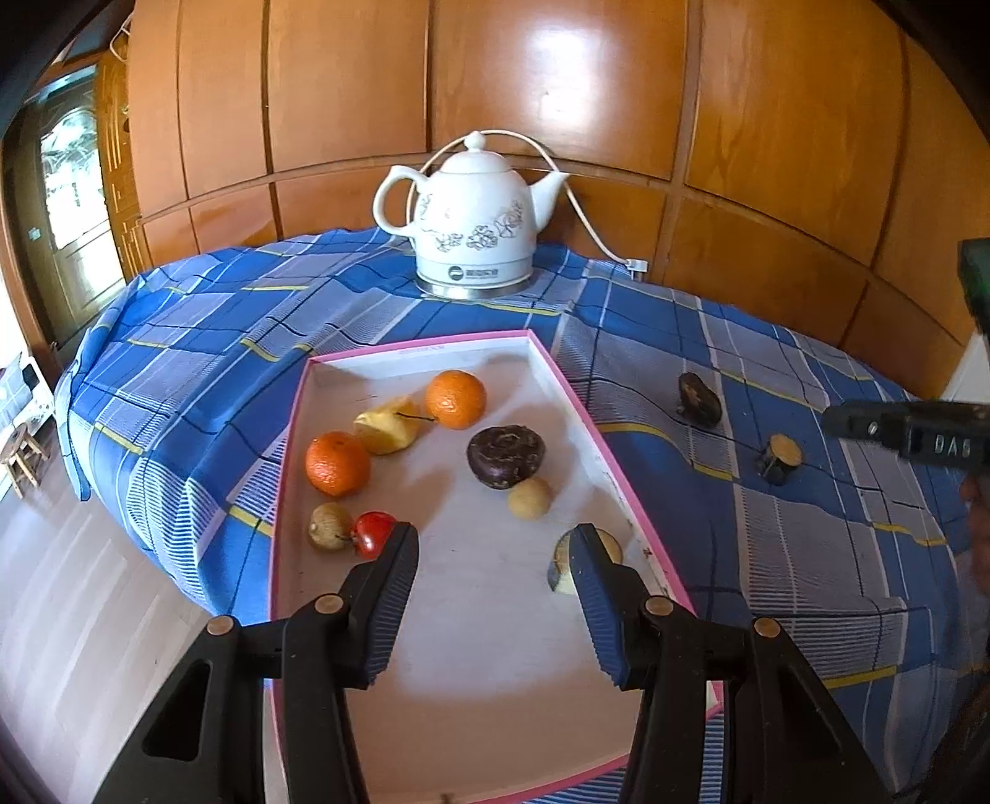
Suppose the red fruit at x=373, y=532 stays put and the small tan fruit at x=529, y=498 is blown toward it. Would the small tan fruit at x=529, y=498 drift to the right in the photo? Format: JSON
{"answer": "no"}
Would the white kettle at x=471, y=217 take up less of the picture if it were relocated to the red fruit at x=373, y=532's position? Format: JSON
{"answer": "no"}
